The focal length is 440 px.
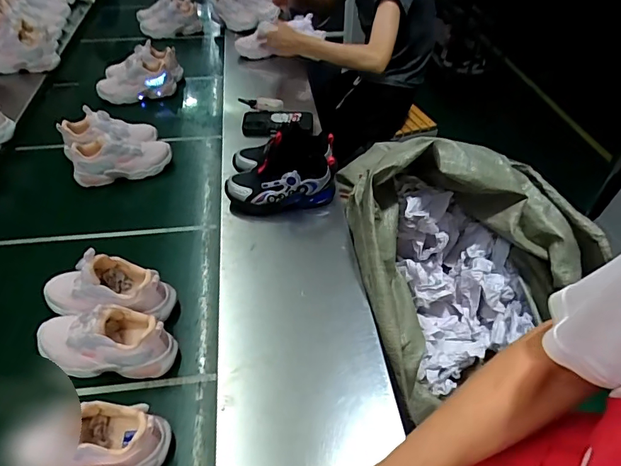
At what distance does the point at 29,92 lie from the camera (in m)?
1.212

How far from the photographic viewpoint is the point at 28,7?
130.8 centimetres

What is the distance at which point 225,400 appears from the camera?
1.928ft

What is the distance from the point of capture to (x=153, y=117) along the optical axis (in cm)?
118.0

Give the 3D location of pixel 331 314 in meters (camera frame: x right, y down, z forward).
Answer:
(0.033, 0.128, 0.685)

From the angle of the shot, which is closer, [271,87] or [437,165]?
[437,165]

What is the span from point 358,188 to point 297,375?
362mm

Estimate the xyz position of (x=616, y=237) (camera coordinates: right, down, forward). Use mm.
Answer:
(1008, 13, 1438)

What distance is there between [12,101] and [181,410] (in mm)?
1135

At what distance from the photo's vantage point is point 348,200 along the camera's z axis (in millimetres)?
855

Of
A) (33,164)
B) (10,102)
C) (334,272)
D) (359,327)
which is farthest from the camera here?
(10,102)

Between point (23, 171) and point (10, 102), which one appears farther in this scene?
point (10, 102)

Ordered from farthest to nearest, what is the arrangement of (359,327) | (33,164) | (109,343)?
(33,164) → (359,327) → (109,343)

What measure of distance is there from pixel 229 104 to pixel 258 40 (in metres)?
0.221

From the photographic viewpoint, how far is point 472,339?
2.669ft

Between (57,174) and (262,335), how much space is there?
0.701 meters

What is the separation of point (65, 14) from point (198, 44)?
1.399ft

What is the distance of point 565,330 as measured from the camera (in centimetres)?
34.1

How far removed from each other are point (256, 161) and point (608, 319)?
0.685 metres

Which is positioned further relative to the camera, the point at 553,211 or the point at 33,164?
the point at 33,164

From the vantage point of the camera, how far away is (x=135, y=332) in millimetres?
647

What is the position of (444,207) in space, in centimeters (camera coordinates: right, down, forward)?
(26.4, -5.0, 86.2)

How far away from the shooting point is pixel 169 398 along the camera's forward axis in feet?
2.000
